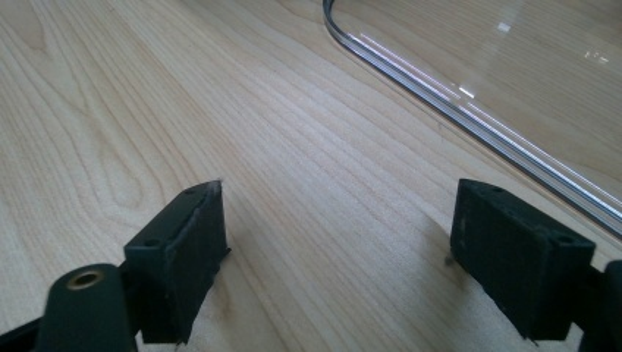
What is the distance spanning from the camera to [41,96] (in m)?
0.134

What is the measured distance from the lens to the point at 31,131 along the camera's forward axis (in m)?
0.125

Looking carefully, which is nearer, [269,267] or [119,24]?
[269,267]

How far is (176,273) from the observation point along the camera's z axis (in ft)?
0.203

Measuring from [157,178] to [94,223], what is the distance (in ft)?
0.081

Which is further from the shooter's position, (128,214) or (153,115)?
(153,115)

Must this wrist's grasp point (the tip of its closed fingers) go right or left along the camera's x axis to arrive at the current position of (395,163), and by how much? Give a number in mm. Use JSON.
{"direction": "right", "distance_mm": 22}

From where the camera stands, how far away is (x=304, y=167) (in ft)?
0.381

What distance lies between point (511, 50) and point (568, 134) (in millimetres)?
49

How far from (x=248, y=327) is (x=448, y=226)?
0.229 ft

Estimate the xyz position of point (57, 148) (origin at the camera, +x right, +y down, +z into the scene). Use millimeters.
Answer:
(-97, -11, 121)

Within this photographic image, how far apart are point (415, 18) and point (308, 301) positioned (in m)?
0.144

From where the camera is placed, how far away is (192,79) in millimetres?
138

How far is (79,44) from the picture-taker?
15.1 centimetres

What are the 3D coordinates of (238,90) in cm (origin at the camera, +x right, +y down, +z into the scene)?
(-3.0, -3.7, 13.5)

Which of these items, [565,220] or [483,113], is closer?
[565,220]

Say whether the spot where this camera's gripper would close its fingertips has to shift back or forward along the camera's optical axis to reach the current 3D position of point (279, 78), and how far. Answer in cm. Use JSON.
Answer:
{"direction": "forward", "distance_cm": 2.7}

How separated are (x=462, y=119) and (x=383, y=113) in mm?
32

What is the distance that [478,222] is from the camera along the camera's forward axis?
0.258ft

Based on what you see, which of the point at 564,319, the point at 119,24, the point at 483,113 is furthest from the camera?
the point at 119,24

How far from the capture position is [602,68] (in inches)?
5.52

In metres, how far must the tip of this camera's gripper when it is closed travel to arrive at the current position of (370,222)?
0.015

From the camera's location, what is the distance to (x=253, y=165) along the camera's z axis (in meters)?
0.117

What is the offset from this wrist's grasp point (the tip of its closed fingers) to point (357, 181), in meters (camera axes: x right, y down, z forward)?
(0.008, -0.007, 0.001)

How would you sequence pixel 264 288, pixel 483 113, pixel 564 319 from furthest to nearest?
1. pixel 483 113
2. pixel 264 288
3. pixel 564 319

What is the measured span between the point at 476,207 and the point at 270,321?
64 mm

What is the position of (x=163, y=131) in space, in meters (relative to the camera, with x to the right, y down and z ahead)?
(-0.057, -0.018, 0.125)
